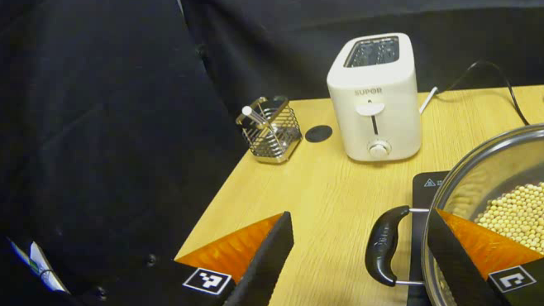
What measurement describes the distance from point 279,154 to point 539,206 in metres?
0.355

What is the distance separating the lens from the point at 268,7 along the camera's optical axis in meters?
0.516

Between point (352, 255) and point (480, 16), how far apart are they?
56.6 cm

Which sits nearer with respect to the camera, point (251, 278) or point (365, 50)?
point (251, 278)

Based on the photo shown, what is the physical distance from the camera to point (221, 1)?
53.5cm

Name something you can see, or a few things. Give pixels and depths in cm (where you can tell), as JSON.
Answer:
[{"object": "wooden table", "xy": [326, 194], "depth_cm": 35.5}, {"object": "white toaster", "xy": [375, 94], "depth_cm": 27.8}, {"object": "wire utensil holder", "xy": [272, 128]}, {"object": "black induction cooktop", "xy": [427, 184], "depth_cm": 24.9}]

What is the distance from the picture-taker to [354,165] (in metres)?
0.378

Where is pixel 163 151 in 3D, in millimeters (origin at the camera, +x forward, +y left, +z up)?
(631, 277, -9)

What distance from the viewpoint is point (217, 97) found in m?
0.704

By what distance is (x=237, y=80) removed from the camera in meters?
0.680

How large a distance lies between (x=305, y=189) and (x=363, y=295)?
7.44 inches

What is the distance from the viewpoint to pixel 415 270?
187 millimetres

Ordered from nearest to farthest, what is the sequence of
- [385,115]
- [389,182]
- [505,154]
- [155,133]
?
[505,154]
[385,115]
[389,182]
[155,133]

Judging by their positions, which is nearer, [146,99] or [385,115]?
[385,115]

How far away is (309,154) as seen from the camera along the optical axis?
43.3cm

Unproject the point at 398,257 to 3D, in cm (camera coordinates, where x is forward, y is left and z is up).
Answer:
(23.1, -11.6, -12.8)

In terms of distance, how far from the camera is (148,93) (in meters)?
0.573

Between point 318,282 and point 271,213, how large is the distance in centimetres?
12.9
